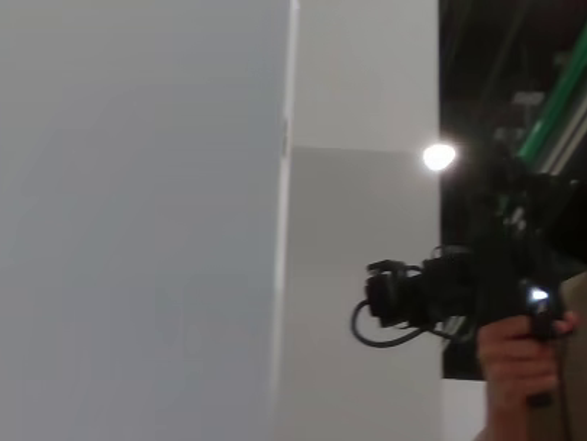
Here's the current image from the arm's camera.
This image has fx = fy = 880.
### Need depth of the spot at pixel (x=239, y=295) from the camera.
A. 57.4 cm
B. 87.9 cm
B

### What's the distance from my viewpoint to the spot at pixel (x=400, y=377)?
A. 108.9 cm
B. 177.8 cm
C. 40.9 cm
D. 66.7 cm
B

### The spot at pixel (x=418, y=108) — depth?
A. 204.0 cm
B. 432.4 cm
A

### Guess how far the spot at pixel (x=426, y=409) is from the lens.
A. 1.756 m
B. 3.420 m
A

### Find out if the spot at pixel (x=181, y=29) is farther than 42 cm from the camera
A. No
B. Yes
B

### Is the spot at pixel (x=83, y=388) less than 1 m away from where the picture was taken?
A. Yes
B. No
A

